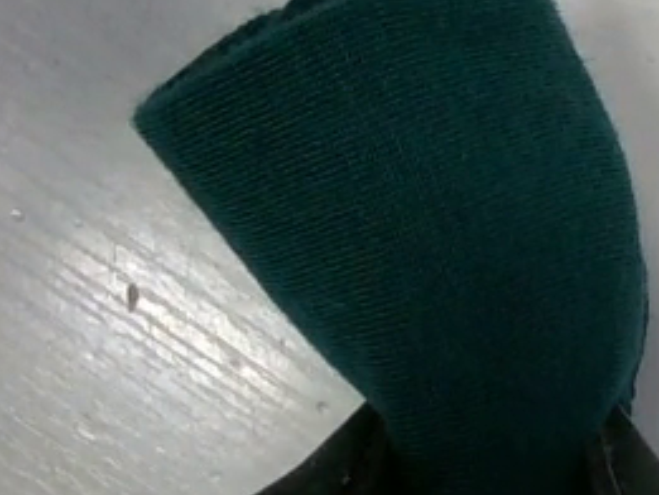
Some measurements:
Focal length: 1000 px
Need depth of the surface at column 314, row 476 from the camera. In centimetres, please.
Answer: 10.9 cm
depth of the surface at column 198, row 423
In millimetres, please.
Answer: 172 mm
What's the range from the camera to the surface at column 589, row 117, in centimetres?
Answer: 12.0 cm
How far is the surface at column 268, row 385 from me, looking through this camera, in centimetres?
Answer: 16.9 cm
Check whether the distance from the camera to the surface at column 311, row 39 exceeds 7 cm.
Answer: yes
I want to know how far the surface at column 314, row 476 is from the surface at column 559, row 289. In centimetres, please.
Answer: 3.5 cm
